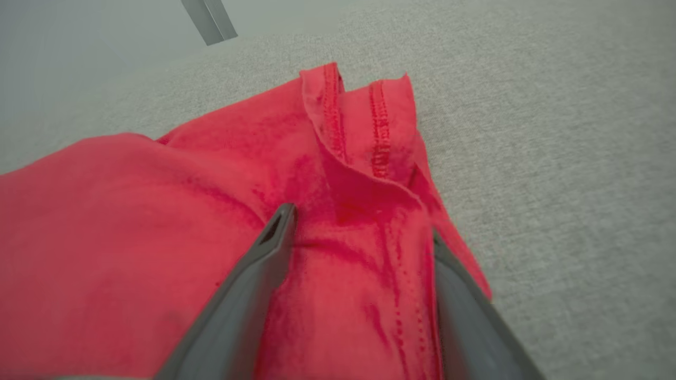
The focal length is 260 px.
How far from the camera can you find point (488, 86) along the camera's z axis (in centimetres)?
13.9

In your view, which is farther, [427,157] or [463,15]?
[463,15]

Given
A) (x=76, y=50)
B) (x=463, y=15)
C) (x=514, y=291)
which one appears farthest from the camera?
(x=76, y=50)

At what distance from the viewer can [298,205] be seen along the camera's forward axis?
10.4cm

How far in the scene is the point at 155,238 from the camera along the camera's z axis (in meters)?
0.10

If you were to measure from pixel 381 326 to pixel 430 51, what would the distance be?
16.7 cm

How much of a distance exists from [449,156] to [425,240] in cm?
5.2

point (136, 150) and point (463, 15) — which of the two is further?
point (463, 15)

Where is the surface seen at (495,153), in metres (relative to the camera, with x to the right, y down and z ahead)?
(0.069, -0.015, 0.113)

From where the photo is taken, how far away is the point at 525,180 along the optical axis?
10.3 centimetres

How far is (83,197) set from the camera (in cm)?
12.3

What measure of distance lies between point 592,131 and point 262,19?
60.3 centimetres

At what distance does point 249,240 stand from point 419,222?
2.51 inches

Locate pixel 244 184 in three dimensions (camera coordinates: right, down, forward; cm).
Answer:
(-4.0, -0.2, 11.4)

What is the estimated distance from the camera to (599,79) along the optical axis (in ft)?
0.42

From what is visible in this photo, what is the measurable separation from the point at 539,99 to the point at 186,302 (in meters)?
0.18

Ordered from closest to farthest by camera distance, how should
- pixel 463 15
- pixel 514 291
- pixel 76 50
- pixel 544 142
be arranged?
pixel 514 291
pixel 544 142
pixel 463 15
pixel 76 50

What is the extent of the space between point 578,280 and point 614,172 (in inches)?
1.95

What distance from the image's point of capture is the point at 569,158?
105 mm

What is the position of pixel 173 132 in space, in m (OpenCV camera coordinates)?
(-0.091, -0.031, 0.143)

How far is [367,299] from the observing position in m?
0.08

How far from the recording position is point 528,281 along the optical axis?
0.08 metres
